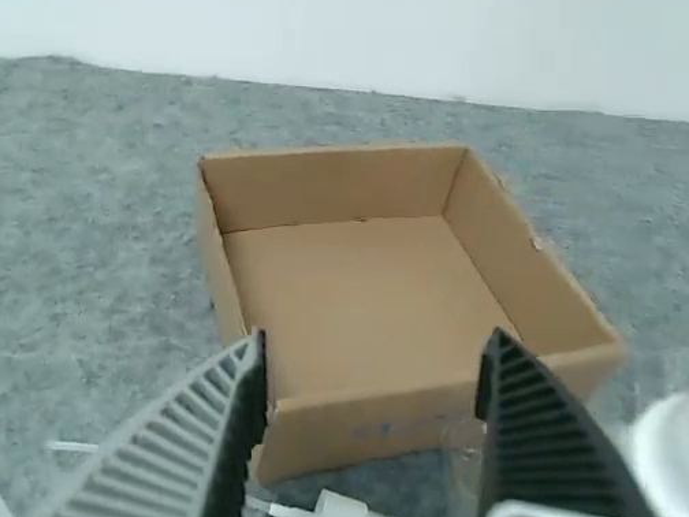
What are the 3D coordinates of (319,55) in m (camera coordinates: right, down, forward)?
(-0.023, -0.184, 0.559)

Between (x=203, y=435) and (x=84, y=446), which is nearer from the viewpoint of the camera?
(x=203, y=435)

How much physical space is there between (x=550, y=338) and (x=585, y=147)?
25.7 cm

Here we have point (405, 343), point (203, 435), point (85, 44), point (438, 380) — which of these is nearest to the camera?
point (203, 435)

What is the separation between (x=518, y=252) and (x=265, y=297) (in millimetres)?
166

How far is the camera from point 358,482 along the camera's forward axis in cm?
30.7

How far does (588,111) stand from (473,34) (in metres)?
0.15

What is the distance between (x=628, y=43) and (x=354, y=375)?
1.384ft

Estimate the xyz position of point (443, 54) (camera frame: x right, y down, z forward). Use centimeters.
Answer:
(9.1, -18.7, 56.6)

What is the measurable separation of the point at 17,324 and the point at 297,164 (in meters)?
0.19

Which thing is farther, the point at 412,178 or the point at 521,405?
the point at 412,178

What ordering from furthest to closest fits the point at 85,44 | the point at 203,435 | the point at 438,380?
the point at 85,44 → the point at 438,380 → the point at 203,435

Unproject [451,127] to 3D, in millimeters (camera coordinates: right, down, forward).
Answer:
(96, -117, 554)

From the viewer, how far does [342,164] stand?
0.41 meters

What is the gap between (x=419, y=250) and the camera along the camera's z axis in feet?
1.47

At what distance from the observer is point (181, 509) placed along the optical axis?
3.28 inches

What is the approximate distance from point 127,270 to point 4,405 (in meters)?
0.11

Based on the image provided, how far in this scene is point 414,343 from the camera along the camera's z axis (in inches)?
15.31

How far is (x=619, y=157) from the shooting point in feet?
1.82

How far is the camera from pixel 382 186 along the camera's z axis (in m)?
0.44

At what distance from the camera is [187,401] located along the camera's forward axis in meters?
0.10

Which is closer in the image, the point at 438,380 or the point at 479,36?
the point at 438,380

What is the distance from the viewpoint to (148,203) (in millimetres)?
428
